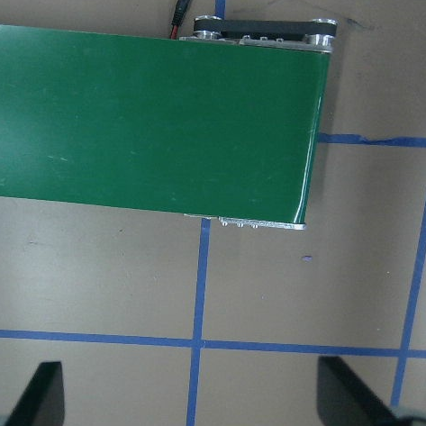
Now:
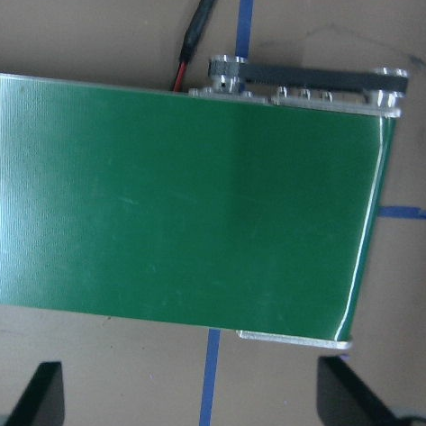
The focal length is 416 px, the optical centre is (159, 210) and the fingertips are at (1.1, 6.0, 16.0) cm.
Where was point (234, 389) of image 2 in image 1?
[222, 287]
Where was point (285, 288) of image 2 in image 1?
[251, 182]
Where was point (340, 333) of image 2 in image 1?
[298, 217]
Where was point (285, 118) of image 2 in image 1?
[246, 53]
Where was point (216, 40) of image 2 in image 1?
[200, 9]
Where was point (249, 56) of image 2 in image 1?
[224, 18]
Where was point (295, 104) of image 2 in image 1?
[255, 44]
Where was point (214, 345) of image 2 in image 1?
[205, 248]
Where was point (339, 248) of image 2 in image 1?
[291, 151]
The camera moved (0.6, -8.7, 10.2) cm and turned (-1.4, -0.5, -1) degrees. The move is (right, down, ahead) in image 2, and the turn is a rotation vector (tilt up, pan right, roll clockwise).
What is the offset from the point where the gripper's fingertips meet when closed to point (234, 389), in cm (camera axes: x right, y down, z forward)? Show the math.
In image 1: (222, 287)
Lens distortion: small
With the camera's turn undone = (222, 287) rotated by (1.4, 0.5, 1) degrees = (224, 278)
Shift in y = 278 - 389 = -111 px
Pixels from centre = 278 - 210 = 68 px
Depth = (focal length * move down - pixels from centre * move ahead) / shift = (416 * (-8.7) - 68 * 10.2) / (-111) = (-3619.2 - 693.6) / (-111) = -4312.8 / (-111) = 38.9 cm
Right of the camera = (x - centre x) * depth / focal length = (234 - 159) * 38.9 / 416 = 7.0 cm
Down from the camera = (y - centre y) * depth / focal length = (389 - 210) * 38.9 / 416 = 16.7 cm
Offset = (right, down, depth) - fingertips = (7.0, 16.7, 38.9) - (1.1, 6.0, 16.0) = (5.9, 10.7, 22.9) cm
Between the fingers? no
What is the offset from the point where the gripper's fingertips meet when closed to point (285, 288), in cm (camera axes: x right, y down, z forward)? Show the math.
In image 1: (251, 182)
Lens distortion: small
With the camera's turn undone = (251, 182) rotated by (1.4, 0.5, 1) degrees = (256, 173)
Shift in y = 173 - 288 = -115 px
Pixels from centre = 173 - 210 = -37 px
Depth = (focal length * move down - pixels from centre * move ahead) / shift = (416 * (-8.7) - (-37) * 10.2) / (-115) = (-3619.2 - (-377.4)) / (-115) = -3241.8 / (-115) = 28.2 cm
Right of the camera = (x - centre x) * depth / focal length = (285 - 159) * 28.2 / 416 = 8.5 cm
Down from the camera = (y - centre y) * depth / focal length = (288 - 210) * 28.2 / 416 = 5.3 cm
Offset = (right, down, depth) - fingertips = (8.5, 5.3, 28.2) - (1.1, 6.0, 16.0) = (7.4, -0.7, 12.2) cm
Between the fingers? no
